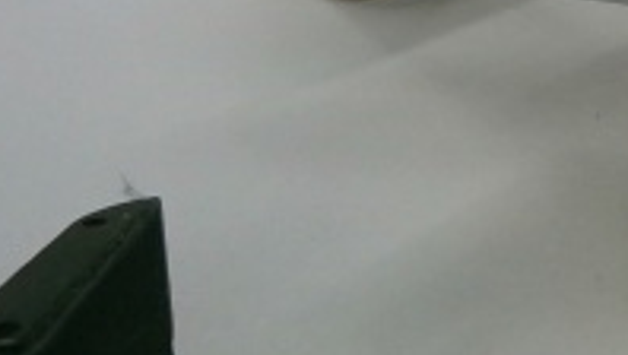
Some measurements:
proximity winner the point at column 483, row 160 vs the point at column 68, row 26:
point at column 483, row 160
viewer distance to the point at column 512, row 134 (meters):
0.25
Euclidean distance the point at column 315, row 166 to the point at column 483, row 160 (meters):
0.06
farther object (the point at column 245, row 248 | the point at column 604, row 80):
point at column 604, row 80
